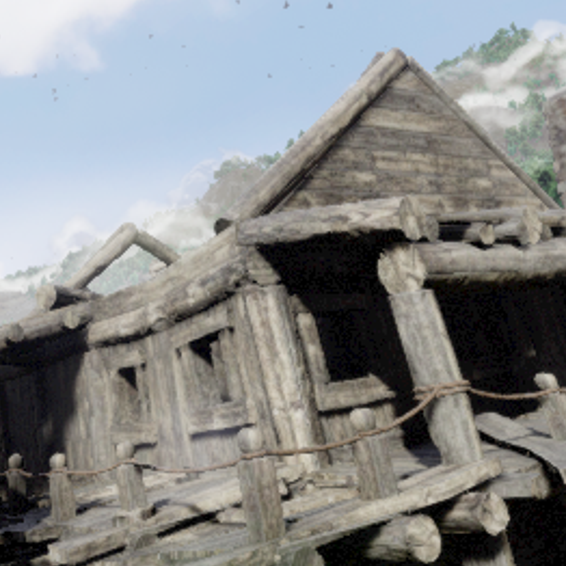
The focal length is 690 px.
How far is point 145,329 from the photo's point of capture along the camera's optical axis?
10.3 meters

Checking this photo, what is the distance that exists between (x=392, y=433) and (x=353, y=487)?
1996 mm

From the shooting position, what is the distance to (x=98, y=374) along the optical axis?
11.6m

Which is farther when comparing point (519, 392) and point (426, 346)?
point (519, 392)

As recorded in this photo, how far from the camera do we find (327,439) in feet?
27.7

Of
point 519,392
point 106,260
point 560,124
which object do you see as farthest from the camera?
point 560,124

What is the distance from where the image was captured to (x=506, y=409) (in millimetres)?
10815

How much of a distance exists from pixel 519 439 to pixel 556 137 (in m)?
20.8

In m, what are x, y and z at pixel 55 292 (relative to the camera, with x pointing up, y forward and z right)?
(-0.19, 11.58, -4.01)

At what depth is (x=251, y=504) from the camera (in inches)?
191

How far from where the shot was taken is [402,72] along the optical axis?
12.1 metres

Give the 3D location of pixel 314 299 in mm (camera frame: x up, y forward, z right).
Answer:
(-237, 9027, 336)

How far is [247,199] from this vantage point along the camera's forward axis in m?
9.13

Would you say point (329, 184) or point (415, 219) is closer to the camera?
point (415, 219)

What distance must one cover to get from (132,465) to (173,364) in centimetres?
322

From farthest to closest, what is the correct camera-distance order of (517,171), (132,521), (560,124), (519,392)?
(560,124)
(517,171)
(519,392)
(132,521)

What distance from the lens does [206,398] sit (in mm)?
9304

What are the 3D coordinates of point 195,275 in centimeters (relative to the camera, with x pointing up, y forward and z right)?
(8, 935, -124)

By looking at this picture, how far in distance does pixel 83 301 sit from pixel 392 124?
6.16 metres

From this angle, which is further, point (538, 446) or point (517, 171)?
point (517, 171)

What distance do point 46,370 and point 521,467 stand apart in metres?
9.43

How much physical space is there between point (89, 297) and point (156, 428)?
12.0 ft

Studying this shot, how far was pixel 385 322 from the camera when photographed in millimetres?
9888
